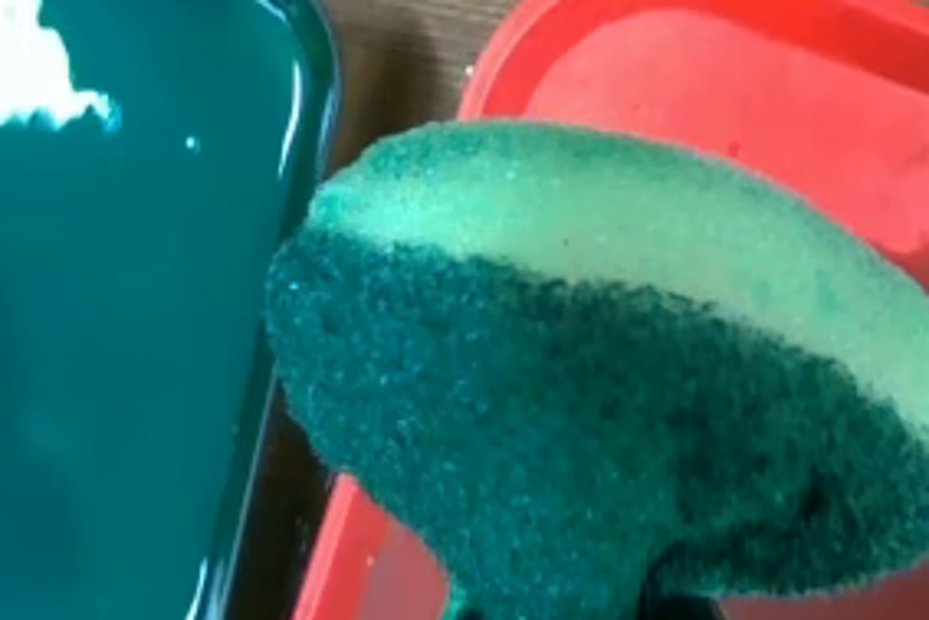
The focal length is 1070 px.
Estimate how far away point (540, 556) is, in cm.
7.6
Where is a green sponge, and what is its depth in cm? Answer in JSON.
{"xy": [618, 369], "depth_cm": 7.3}
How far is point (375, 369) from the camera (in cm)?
7.7
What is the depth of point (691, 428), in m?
0.074
